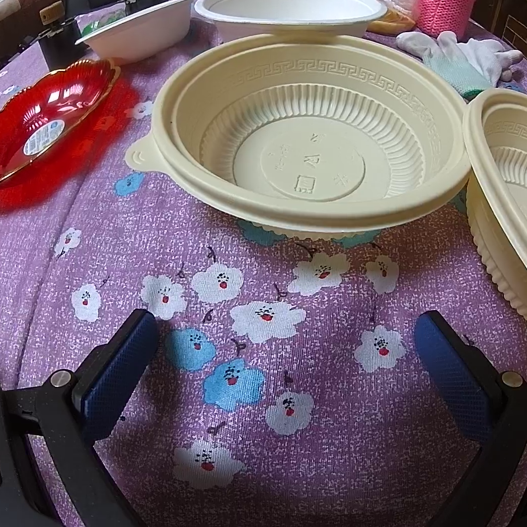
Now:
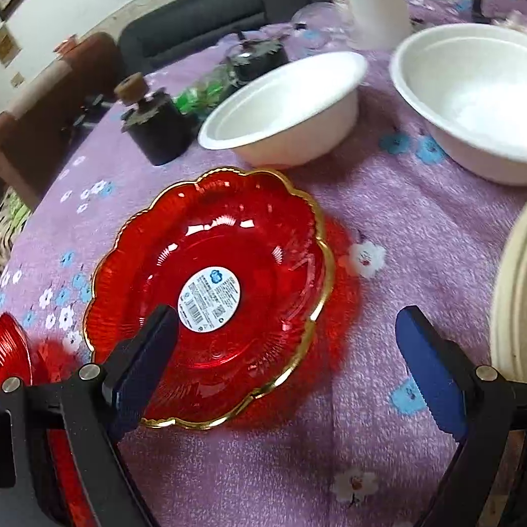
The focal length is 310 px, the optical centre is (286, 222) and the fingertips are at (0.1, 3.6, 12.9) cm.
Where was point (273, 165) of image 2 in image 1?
[113, 57]
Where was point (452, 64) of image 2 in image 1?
out of view
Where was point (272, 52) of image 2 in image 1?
out of view
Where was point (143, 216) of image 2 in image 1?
[25, 91]
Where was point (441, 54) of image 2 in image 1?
out of view
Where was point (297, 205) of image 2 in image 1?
[111, 73]
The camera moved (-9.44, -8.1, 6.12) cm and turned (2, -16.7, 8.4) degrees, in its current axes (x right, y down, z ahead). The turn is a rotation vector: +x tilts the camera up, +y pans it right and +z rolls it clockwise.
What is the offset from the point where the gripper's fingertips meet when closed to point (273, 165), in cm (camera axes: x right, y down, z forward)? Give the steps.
In image 1: (113, 57)
Lens distortion: too large to triangulate
Depth ≈ 19.2 cm
Right of the camera = (x − centre x) × depth ÷ focal length = (273 − 286) × 19.2 ÷ 310 = -0.8 cm
Down from the camera = (y − centre y) × depth ÷ focal length = (165 − 222) × 19.2 ÷ 310 = -3.5 cm
Offset = (right, down, depth) − fingertips = (-0.8, -3.5, 19.2) − (0.1, 3.6, 12.9) = (-0.9, -7.1, 6.3) cm
Would the fingertips close on that exact spot? no
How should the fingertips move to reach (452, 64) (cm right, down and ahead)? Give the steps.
In image 1: out of view, so can't triangulate
Depth ≈ 17.5 cm
Right of the camera ≈ 11.7 cm
Down from the camera ≈ -11.2 cm
Offset = (right, down, depth) − fingertips = (11.7, -11.2, 17.5) − (0.1, 3.6, 12.9) = (11.6, -14.8, 4.6) cm
Would the fingertips close on that exact spot? no
